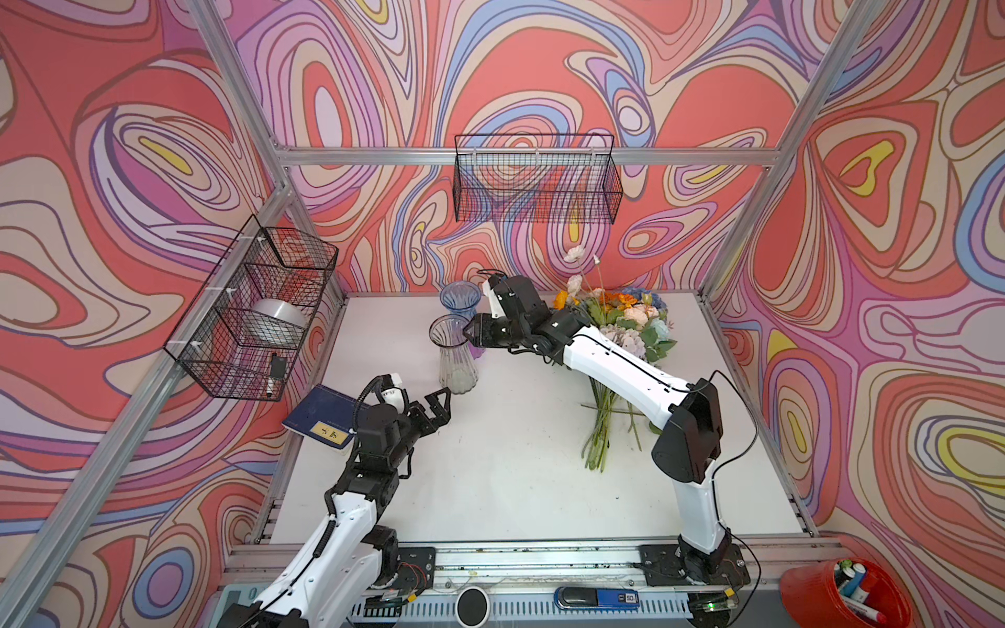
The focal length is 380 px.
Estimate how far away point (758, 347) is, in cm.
104.1
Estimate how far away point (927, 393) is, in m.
0.62
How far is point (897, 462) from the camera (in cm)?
65.9
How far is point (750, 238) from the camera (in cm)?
108.0
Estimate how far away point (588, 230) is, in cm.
112.0
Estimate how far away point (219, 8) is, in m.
0.72
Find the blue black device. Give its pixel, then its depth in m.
(569, 598), 0.665 m
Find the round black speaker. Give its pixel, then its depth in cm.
(472, 605), 66.3 cm
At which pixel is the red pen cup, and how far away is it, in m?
(848, 591), 0.665 m
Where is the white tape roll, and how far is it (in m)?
(278, 323), 0.712 m
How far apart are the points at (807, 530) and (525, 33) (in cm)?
119.6
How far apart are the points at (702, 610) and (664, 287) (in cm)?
89.9
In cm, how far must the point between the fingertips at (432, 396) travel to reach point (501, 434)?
20.8
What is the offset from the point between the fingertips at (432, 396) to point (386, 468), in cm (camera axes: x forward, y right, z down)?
-20.2, -3.8, 8.3
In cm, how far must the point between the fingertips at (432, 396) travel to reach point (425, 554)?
30.7
